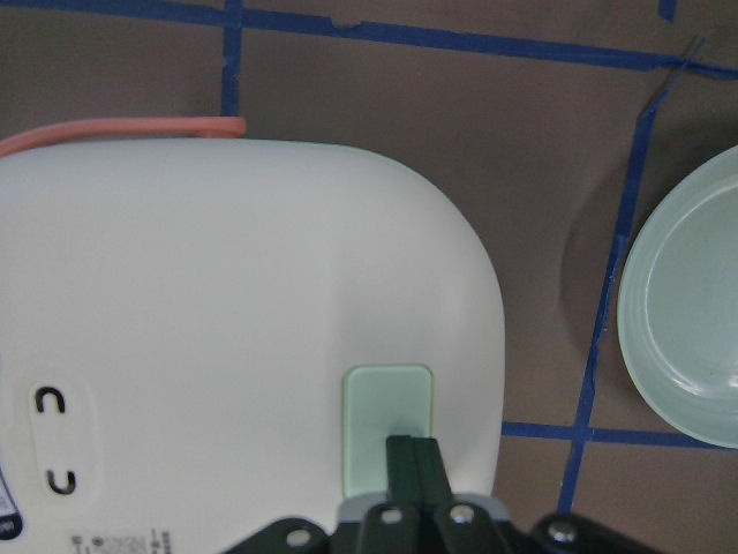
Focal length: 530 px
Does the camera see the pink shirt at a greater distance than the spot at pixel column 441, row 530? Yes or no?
I don't see a pink shirt.
